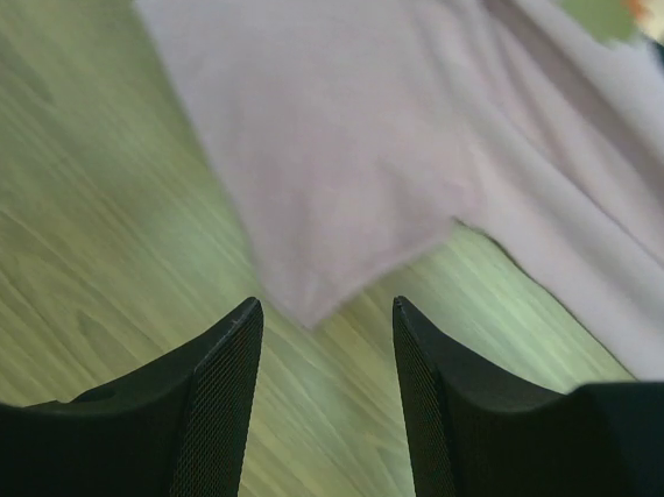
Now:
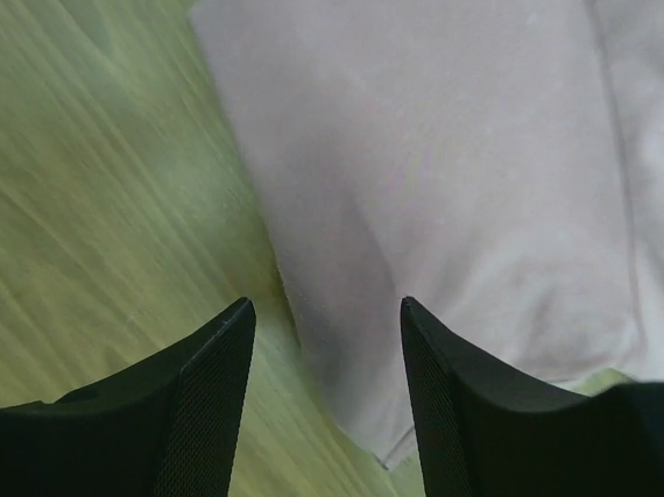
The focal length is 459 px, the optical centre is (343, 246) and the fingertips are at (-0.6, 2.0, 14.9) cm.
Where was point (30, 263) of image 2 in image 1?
[20, 256]
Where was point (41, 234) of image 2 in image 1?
[25, 234]
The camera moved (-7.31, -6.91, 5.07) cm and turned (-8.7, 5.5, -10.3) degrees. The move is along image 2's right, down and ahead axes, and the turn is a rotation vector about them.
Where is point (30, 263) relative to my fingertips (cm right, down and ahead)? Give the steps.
In image 1: (20, 256)
Lens distortion: small
Without the rotation = (20, 256) rotated by (8.7, -5.5, 10.3) degrees = (-47, 116)
Disparity in y = 116 - 263 = -147 px
Pixels from centre = 116 - 246 = -130 px
Depth = (focal length · move down - pixels from centre · move ahead) / disparity = (459 · (-6.91) - (-130) · 5.07) / (-147) = (-3171.69 - (-659.1)) / (-147) = -2512.59 / (-147) = 17.1 cm
Right of the camera = (x - centre x) · depth / focal length = (30 - 343) · 17.1 / 459 = -11.7 cm
Down from the camera = (y - centre y) · depth / focal length = (263 - 246) · 17.1 / 459 = 0.6 cm
From the fingertips = (right, down, depth) - fingertips = (-11.7, 0.6, 17.1) - (-0.6, 2.0, 14.9) = (-11.1, -1.4, 2.2) cm
Between the fingers? no
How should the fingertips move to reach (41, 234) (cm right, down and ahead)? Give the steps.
In image 1: (25, 234)
Lens distortion: small
Without the rotation = (25, 234) rotated by (8.7, -5.5, 10.3) degrees = (-40, 93)
Disparity in y = 93 - 234 = -141 px
Pixels from centre = 93 - 246 = -153 px
Depth = (focal length · move down - pixels from centre · move ahead) / disparity = (459 · (-6.91) - (-153) · 5.07) / (-141) = (-3171.69 - (-775.71)) / (-141) = -2395.98 / (-141) = 17.0 cm
Right of the camera = (x - centre x) · depth / focal length = (41 - 343) · 17.0 / 459 = -11.2 cm
Down from the camera = (y - centre y) · depth / focal length = (234 - 246) · 17.0 / 459 = -0.4 cm
From the fingertips = (right, down, depth) - fingertips = (-11.2, -0.4, 17.0) - (-0.6, 2.0, 14.9) = (-10.6, -2.4, 2.1) cm
Between the fingers? no
